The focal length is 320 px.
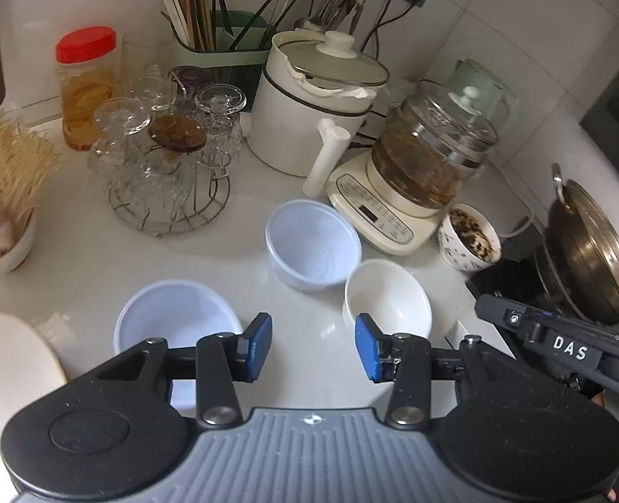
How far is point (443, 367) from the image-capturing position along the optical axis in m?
0.09

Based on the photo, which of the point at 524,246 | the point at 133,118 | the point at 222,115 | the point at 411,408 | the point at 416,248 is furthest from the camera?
the point at 524,246

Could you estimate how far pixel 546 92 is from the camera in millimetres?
655

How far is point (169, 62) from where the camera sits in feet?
1.21

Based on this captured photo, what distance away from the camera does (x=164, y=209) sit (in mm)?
364

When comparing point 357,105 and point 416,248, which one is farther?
point 416,248

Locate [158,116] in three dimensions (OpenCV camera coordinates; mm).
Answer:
(-156, -138, 284)

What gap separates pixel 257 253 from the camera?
0.40 metres

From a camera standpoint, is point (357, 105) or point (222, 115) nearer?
point (222, 115)

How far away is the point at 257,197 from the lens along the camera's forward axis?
1.471 feet

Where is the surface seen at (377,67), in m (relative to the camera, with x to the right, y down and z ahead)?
(0.098, -0.267, 0.406)

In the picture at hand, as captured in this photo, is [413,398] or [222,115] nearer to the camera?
[413,398]

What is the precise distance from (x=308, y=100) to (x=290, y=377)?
33.4 centimetres

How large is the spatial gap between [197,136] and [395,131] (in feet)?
0.93

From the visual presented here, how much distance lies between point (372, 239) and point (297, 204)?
11.6cm

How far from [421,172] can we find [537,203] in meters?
0.64

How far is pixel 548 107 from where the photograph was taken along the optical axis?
0.67m

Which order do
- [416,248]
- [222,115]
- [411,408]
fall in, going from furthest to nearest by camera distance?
[416,248], [222,115], [411,408]

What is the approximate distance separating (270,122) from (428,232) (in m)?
0.29

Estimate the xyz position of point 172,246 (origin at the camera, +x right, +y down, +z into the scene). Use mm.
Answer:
(-164, -6, 360)

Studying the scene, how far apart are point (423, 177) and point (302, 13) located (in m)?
0.37

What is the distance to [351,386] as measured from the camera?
13.48 inches

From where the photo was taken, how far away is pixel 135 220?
354 millimetres
